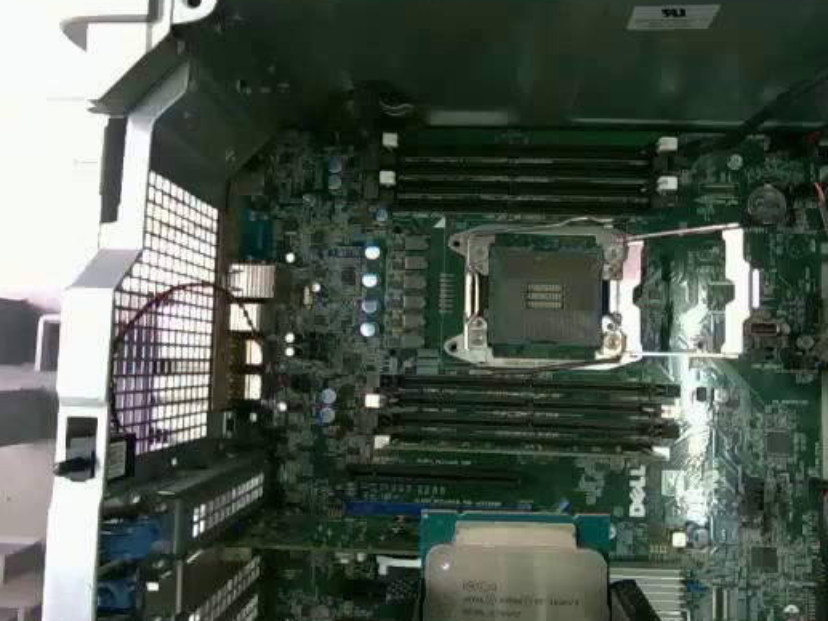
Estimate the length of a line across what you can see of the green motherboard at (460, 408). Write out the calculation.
Actual span ~ 28.8 cm
Opposite edges: (257, 412), (819, 402)
Span in the image = sqrt((819 - 257)**2 + (412 - 402)**2) = 562 px
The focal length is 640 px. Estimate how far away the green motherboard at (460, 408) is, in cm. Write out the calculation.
Depth = focal length * actual span / span in the image = 640 * 28.8 / 562 = 32.8 cm
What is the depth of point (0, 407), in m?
0.331
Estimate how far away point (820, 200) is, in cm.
30.8
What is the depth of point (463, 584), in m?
0.139
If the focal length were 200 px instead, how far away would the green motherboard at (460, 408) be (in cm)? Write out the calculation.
Depth = focal length * actual span / span in the image = 200 * 28.8 / 562 = 10.2 cm
